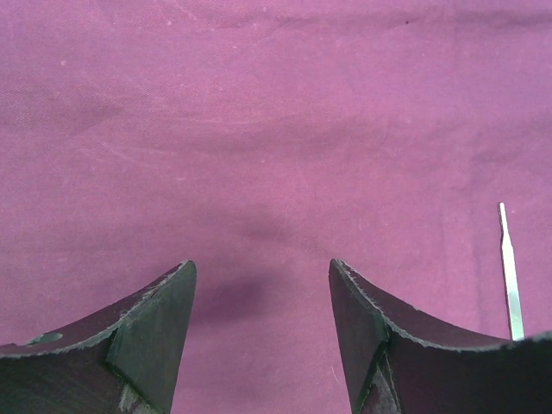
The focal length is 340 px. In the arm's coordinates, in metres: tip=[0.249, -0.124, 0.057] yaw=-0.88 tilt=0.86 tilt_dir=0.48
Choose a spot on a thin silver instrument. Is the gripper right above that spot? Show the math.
Thin silver instrument: at (509, 262)
Spot straight below the gripper: (248, 252)
Gap right in the picture ≈ 0.189 m
Gap up in the picture ≈ -0.015 m
Picture right, in the arm's axes = (cos(yaw), sin(yaw)) = (cos(-0.88), sin(-0.88)) = (0.637, -0.771)
Picture up, in the arm's axes = (-sin(yaw), cos(yaw)) = (0.771, 0.637)
Move = gap right · picture right + gap up · picture up = 0.189 · (0.637, -0.771) + (-0.015) · (0.771, 0.637) = (0.109, -0.155) m
New position = tip + move = (0.249, -0.124) + (0.109, -0.155) = (0.358, -0.279) m
Length of the move = √(0.109² + (-0.155)²) = 0.189 m
Lined up (within 0.02 m)? 0.189 ≥ 0.02, so no
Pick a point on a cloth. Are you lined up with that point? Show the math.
Cloth: at (257, 141)
Spot straight below the gripper: (248, 252)
Gap right in the picture ≈ 0.004 m
Gap up in the picture ≈ 0.061 m
Picture right, in the arm's axes = (cos(yaw), sin(yaw)) = (cos(-0.88), sin(-0.88)) = (0.637, -0.771)
Picture up, in the arm's axes = (-sin(yaw), cos(yaw)) = (0.771, 0.637)
Move = gap right · picture right + gap up · picture up = 0.004 · (0.637, -0.771) + 0.061 · (0.771, 0.637) = (0.050, 0.036) m
New position = tip + move = (0.249, -0.124) + (0.050, 0.036) = (0.299, -0.088) m
Length of the move = √(0.050² + 0.036²) = 0.062 m
Lined up (within 0.02 m)? 0.062 ≥ 0.02, so no
